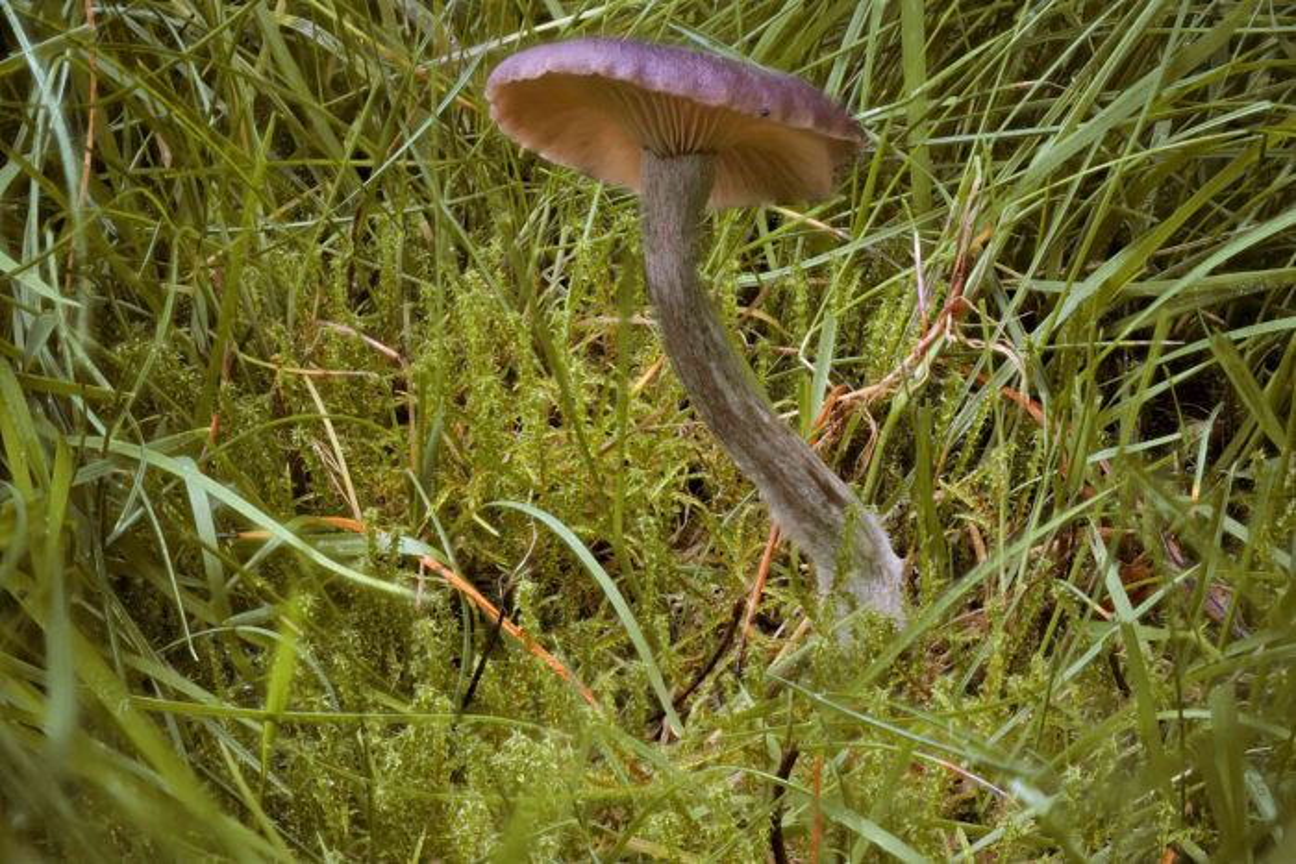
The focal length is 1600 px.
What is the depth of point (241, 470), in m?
0.23
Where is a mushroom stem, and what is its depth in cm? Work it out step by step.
Pixel: (745, 406)
Edges: (645, 150), (897, 620)
Size in the image = sqrt((897 - 645)^2 + (620 - 150)^2) = 533 px
Physical size: about 7.0 cm
Depth = focal length * physical size / size in the image = 1600 * 7.0 / 533 = 21.0 cm
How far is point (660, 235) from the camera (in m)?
0.21
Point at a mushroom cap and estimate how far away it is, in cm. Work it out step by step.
Pixel: (672, 117)
Edges: (487, 84), (858, 147)
Size in the image = sqrt((858 - 487)^2 + (147 - 84)^2) = 376 px
Physical size: about 4.8 cm
Depth = focal length * physical size / size in the image = 1600 * 4.8 / 376 = 20.4 cm
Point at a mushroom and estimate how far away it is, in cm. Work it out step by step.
Pixel: (676, 178)
Edges: (621, 39), (893, 617)
Size in the image = sqrt((893 - 621)^2 + (617 - 39)^2) = 639 px
Physical size: about 8.4 cm
Depth = focal length * physical size / size in the image = 1600 * 8.4 / 639 = 21.0 cm
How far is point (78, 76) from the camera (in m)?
0.24
